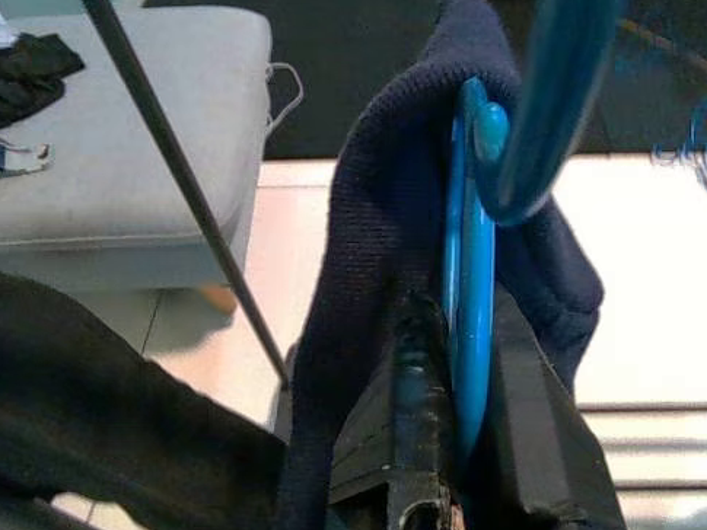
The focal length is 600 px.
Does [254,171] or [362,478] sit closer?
[362,478]

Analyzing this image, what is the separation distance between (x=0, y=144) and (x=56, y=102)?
11.6 cm

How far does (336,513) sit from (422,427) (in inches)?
0.53

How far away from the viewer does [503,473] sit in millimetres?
62

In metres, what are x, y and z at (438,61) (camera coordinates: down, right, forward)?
(-0.035, 0.015, 0.100)

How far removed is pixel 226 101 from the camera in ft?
2.572

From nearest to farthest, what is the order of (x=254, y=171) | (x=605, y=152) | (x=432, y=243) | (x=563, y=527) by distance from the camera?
(x=563, y=527) < (x=432, y=243) < (x=254, y=171) < (x=605, y=152)

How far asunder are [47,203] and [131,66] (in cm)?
30.2

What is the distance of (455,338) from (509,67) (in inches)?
2.14

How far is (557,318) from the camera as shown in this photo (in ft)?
0.403

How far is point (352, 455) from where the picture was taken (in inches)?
2.77

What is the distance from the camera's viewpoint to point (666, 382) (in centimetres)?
80.9

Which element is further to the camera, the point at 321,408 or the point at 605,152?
the point at 605,152

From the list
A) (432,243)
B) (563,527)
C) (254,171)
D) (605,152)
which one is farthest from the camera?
(605,152)

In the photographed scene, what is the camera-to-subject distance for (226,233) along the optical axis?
679 millimetres

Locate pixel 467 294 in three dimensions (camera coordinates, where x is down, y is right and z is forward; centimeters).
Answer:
(0.4, 1.4, 7.1)

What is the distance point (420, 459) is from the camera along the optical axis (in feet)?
0.209

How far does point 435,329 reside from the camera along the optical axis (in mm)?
79

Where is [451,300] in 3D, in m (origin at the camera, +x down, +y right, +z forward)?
(0.005, 0.014, 0.086)

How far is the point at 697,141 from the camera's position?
110.0 centimetres

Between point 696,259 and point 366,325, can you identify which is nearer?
point 366,325

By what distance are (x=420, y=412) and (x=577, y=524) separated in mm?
20

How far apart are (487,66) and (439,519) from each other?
0.072 metres
